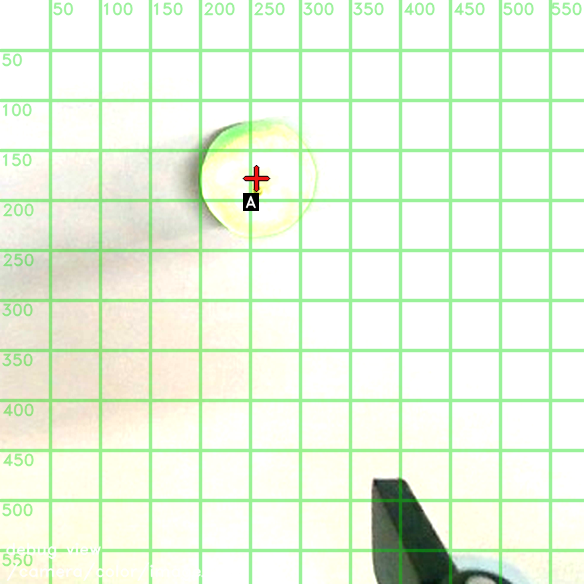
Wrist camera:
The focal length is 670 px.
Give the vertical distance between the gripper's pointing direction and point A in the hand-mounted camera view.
0.074 metres up.

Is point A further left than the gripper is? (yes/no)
No.

